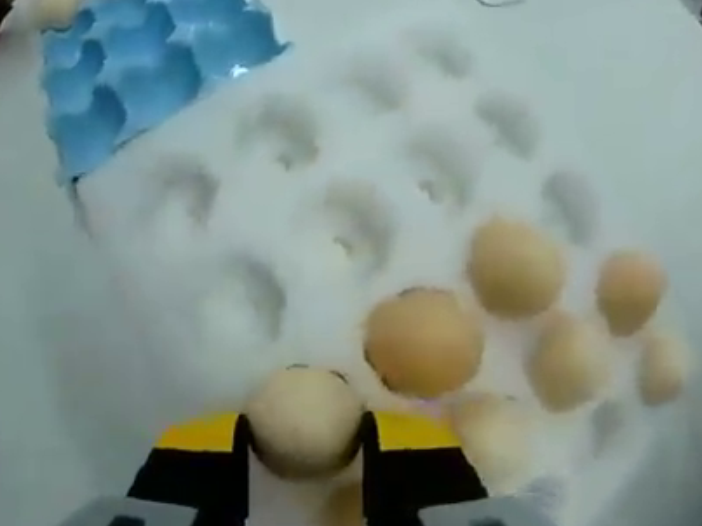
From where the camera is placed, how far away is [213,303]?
0.446 feet

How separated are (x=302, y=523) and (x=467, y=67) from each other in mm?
242

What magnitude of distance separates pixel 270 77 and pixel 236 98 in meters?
0.02

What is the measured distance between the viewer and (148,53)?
0.17 m

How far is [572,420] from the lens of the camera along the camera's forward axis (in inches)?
5.19

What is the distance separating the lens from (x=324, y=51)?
0.554 feet

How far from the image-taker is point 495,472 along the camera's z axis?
0.383ft

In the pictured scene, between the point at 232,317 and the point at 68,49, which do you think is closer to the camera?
the point at 232,317

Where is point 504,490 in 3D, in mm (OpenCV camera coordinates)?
(64, 91, 117)

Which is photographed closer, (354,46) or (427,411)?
(427,411)

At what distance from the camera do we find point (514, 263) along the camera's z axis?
0.14 metres

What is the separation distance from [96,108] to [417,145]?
174 millimetres

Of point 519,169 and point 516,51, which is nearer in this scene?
point 519,169

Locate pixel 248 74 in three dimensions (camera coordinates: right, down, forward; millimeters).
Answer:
(-50, -95, 161)

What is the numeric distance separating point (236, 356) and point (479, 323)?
0.10m

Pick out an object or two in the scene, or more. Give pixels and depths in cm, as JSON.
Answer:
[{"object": "tan egg", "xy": [302, 417], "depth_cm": 10.2}, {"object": "white dimpled tray", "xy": [319, 143], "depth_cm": 15.6}, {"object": "blue egg tray", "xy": [162, 56], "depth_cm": 16.3}]

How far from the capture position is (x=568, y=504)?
0.12 meters

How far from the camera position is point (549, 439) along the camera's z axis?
12.9 centimetres
